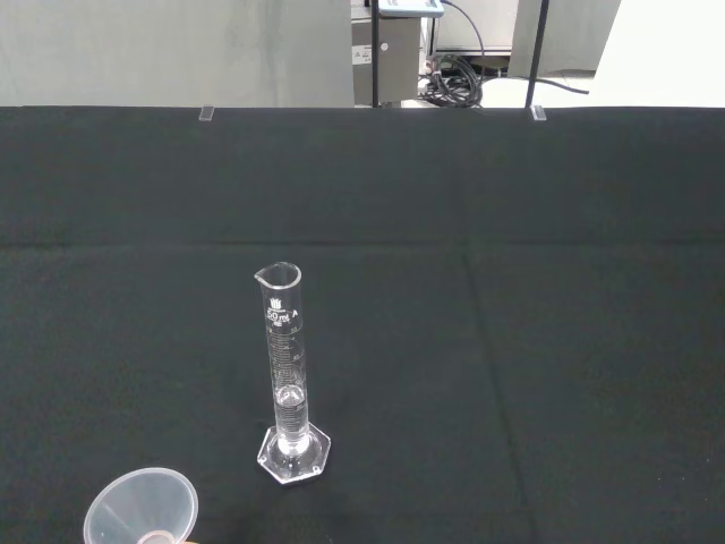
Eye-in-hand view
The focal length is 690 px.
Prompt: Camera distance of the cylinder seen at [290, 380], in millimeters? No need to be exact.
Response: ~509 millimetres

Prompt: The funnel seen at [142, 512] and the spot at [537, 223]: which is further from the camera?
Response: the spot at [537, 223]

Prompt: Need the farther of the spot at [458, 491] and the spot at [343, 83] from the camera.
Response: the spot at [343, 83]

